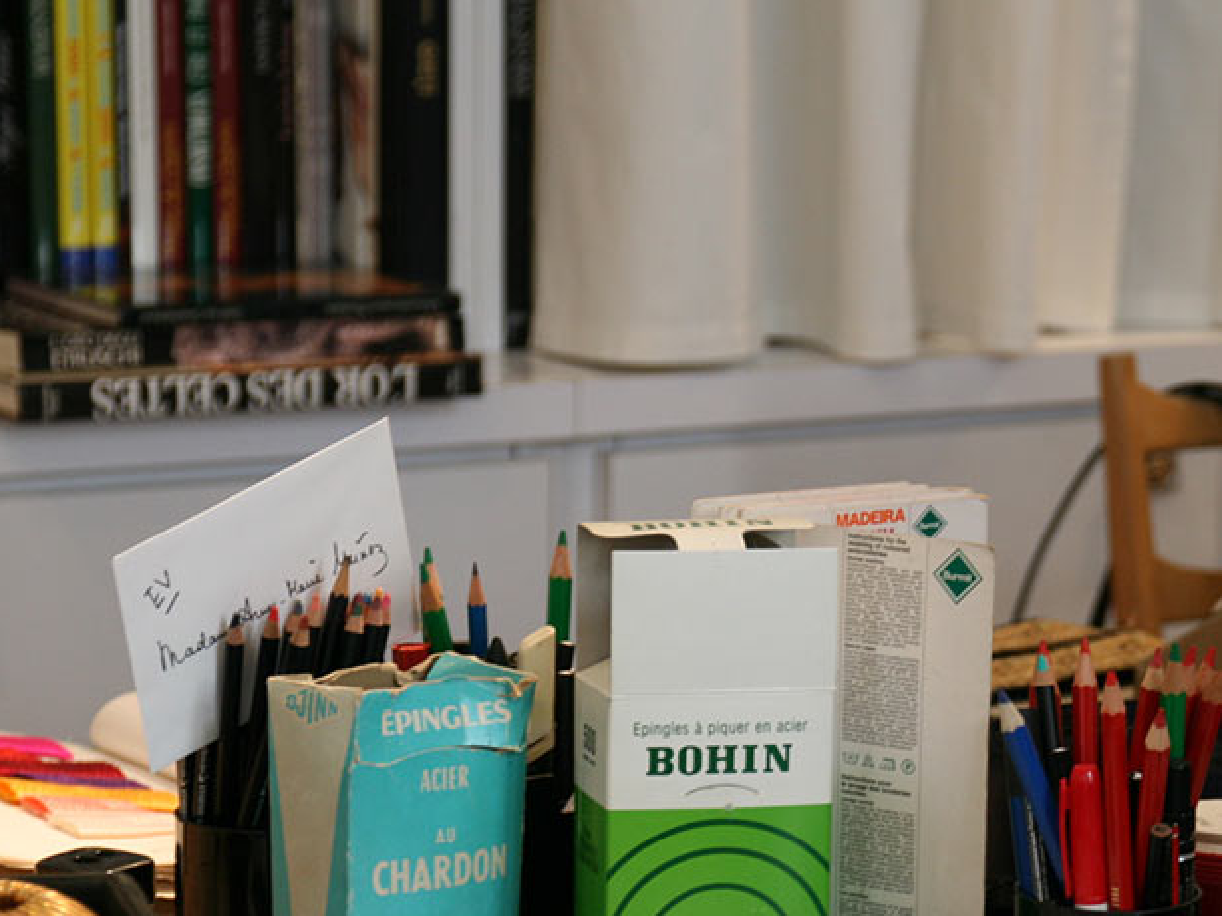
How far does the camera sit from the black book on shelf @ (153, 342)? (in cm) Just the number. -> 198.3
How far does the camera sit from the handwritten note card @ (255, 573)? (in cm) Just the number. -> 124.8
